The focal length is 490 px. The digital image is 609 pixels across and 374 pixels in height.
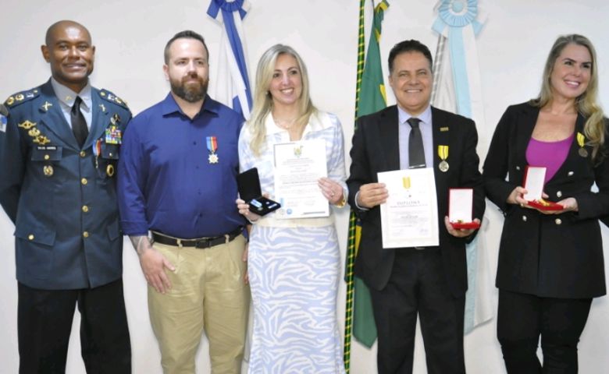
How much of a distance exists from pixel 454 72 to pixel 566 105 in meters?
0.94

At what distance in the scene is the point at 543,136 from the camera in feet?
8.00

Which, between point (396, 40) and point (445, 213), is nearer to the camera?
point (445, 213)

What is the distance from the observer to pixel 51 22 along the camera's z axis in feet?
11.3

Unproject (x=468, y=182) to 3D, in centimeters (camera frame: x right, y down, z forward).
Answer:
(80, -2, 240)

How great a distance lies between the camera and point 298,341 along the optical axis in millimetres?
2562

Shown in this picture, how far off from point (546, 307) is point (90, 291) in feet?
7.51

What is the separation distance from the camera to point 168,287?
8.37ft

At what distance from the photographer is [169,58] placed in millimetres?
2619

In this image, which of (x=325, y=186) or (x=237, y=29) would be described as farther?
(x=237, y=29)

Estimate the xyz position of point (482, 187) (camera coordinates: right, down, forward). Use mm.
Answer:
(894, 2, 2463)

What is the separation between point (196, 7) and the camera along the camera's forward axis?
348 centimetres

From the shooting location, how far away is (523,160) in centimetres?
244

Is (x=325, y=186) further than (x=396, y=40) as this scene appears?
No

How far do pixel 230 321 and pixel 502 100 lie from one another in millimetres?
2361

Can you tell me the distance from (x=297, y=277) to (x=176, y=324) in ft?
2.27

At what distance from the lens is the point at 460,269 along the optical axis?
2354 millimetres

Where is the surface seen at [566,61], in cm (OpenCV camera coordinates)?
(127, -61, 239)

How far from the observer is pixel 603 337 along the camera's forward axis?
3418 mm

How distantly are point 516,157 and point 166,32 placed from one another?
247 cm

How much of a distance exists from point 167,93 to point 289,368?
2065 mm
